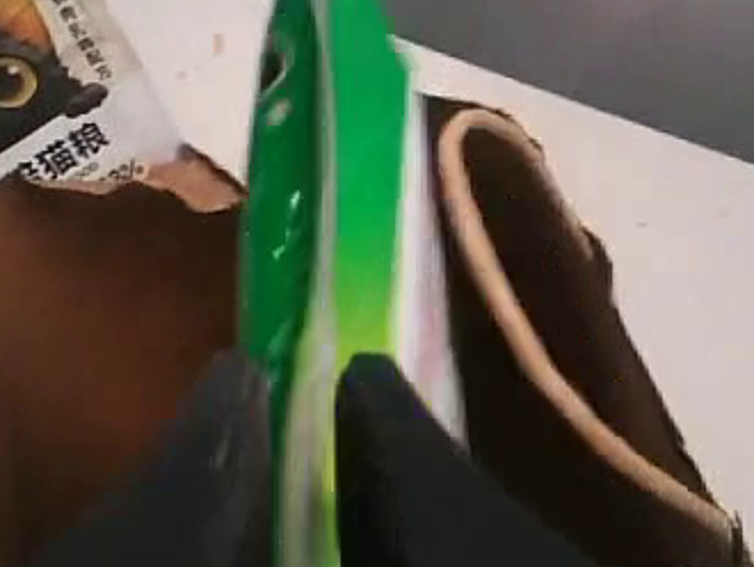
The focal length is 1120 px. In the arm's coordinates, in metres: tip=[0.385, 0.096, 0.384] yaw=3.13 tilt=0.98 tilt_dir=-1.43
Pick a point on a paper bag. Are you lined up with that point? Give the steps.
Paper bag: at (69, 339)
Where the gripper would land, going straight down: below the picture
Gap right in the picture ~ -0.113 m
Gap up in the picture ~ 0.132 m
Picture right, in the arm's axes = (cos(yaw), sin(yaw)) = (cos(3.13), sin(3.13)) = (-1.000, 0.012)
Picture up, in the arm's axes = (-sin(yaw), cos(yaw)) = (-0.012, -1.000)
Move = gap right * picture right + gap up * picture up = -0.113 * (-1.000, 0.012) + 0.132 * (-0.012, -1.000) = (0.111, -0.133) m
Target = tip + move = (0.385, 0.096) + (0.111, -0.133) = (0.496, -0.037) m
Distance to move = sqrt(0.111**2 + (-0.133)**2) = 0.173 m
Lined up (within 0.02 m)? 0.173 >= 0.02, so no
